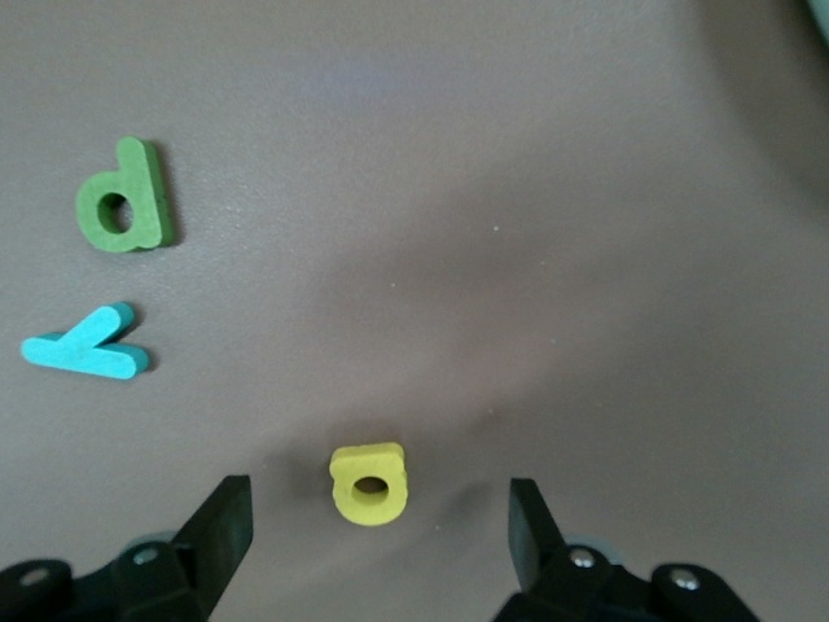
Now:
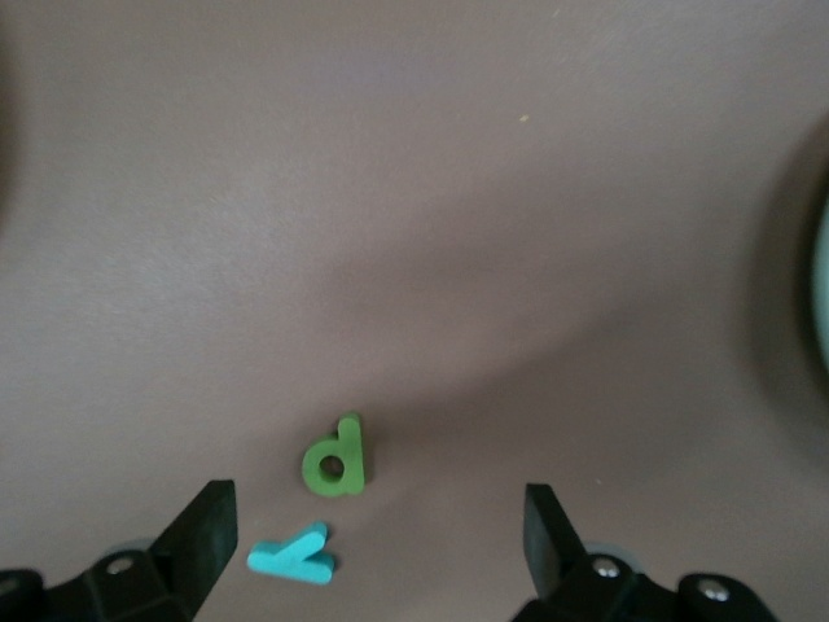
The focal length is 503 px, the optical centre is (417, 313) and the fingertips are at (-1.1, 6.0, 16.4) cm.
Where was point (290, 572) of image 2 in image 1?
[79, 363]
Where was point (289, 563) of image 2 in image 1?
[76, 350]
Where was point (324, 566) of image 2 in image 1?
[125, 356]
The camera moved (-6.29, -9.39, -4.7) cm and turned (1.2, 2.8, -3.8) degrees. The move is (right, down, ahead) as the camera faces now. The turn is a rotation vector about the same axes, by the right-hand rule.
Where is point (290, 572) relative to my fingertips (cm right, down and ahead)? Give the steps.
In image 1: (79, 363)
Lens distortion: small
Without the rotation = (79, 363) rotated by (-1.2, -2.8, 3.8) degrees = (38, 351)
Parallax in x = 38 - 290 = -252 px
Pixels from centre = 38 - 417 = -379 px
Depth = (focal length * move right - pixels from centre * move ahead) / parallax = (503 * (-6.29) - (-379) * (-4.7)) / (-252) = (-3163.87 - 1781.3) / (-252) = -4945.17 / (-252) = 19.6 cm
Right of the camera = (x - centre x) * depth / focal length = (290 - 417) * 19.6 / 503 = -4.9 cm
Down from the camera = (y - centre y) * depth / focal length = (572 - 313) * 19.6 / 503 = 10.1 cm
Offset = (right, down, depth) - fingertips = (-4.9, 10.1, 19.6) - (-1.1, 6.0, 16.4) = (-3.8, 4.1, 3.2) cm
Between the fingers? no
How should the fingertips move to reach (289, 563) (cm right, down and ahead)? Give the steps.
In image 1: (76, 350)
Lens distortion: small
Without the rotation = (76, 350) rotated by (-1.2, -2.8, 3.8) degrees = (36, 338)
Parallax in x = 36 - 289 = -253 px
Pixels from centre = 36 - 417 = -381 px
Depth = (focal length * move right - pixels from centre * move ahead) / parallax = (503 * (-6.29) - (-381) * (-4.7)) / (-253) = (-3163.87 - 1790.7) / (-253) = -4954.57 / (-253) = 19.6 cm
Right of the camera = (x - centre x) * depth / focal length = (289 - 417) * 19.6 / 503 = -5.0 cm
Down from the camera = (y - centre y) * depth / focal length = (563 - 313) * 19.6 / 503 = 9.7 cm
Offset = (right, down, depth) - fingertips = (-5.0, 9.7, 19.6) - (-1.1, 6.0, 16.4) = (-3.9, 3.7, 3.2) cm
Between the fingers? no
